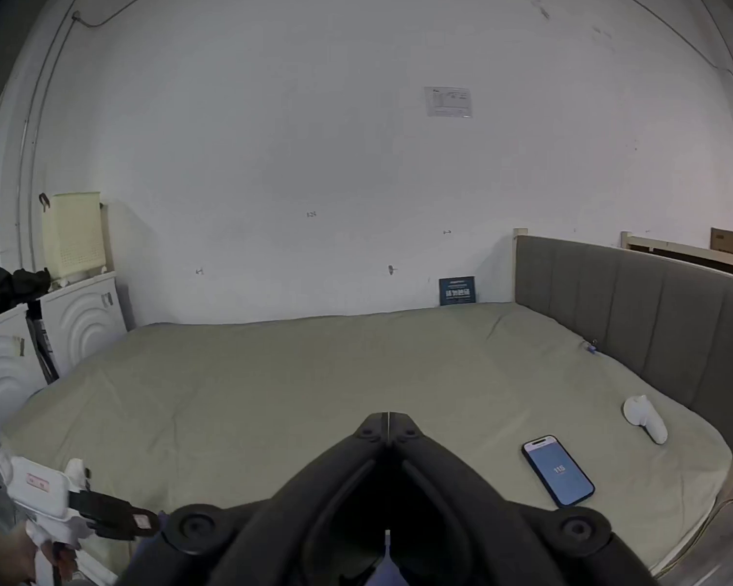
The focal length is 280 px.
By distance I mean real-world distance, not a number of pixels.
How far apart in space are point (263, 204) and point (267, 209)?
0.035 metres

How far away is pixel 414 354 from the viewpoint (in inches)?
31.53

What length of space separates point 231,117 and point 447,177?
43.92 inches

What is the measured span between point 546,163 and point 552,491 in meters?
1.429

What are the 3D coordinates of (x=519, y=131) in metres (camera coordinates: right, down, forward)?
(0.746, -0.814, 1.081)

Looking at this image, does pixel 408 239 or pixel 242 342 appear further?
pixel 408 239

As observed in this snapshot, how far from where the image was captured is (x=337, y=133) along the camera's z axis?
3.695 feet

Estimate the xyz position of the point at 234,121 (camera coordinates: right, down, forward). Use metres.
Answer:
(-0.672, -0.843, 1.109)

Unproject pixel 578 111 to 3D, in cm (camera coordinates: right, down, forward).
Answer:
(115.7, -103.7, 101.1)

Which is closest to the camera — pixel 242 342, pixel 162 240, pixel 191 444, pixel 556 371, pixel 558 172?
pixel 191 444

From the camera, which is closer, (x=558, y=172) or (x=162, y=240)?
(x=558, y=172)

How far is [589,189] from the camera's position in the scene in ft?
3.678

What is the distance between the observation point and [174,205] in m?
1.212

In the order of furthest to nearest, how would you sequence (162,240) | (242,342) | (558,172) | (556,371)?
(162,240)
(558,172)
(242,342)
(556,371)

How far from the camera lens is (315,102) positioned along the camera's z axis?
1089 millimetres

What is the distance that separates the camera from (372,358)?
80.6cm

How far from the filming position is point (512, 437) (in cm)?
41.8

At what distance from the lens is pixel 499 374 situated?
24.04 inches

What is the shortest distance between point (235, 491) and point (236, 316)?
1093 millimetres

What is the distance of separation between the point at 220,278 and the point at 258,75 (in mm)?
1062

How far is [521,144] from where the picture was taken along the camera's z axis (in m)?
1.098

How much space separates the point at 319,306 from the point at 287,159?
2.317 feet
